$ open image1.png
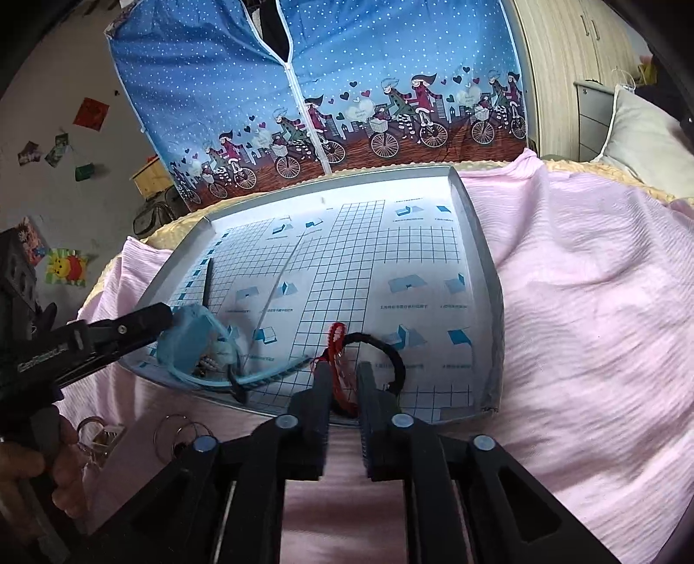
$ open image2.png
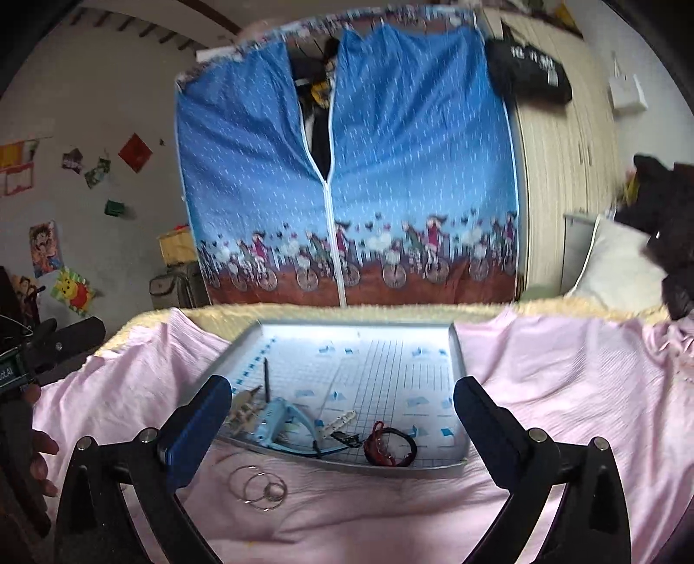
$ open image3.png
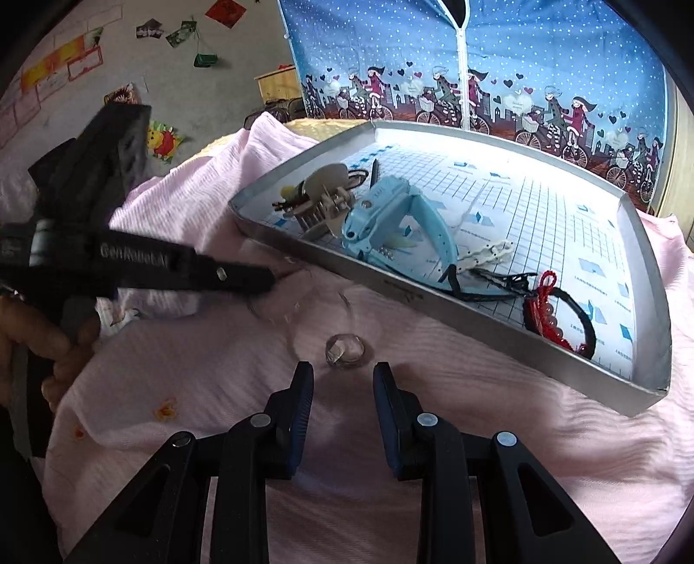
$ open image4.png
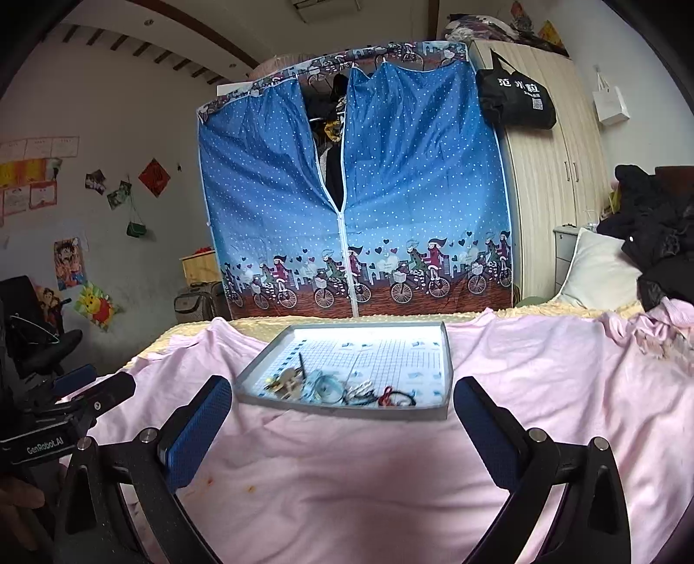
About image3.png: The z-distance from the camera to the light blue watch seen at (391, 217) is 0.131 m.
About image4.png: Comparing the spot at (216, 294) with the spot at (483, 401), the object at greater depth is the spot at (216, 294).
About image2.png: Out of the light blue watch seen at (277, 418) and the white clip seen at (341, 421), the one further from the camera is the white clip.
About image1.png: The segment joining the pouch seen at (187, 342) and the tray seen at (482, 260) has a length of 0.202 m.
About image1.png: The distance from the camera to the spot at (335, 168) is 0.869 m.
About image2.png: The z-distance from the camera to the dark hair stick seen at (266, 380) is 0.364 m.
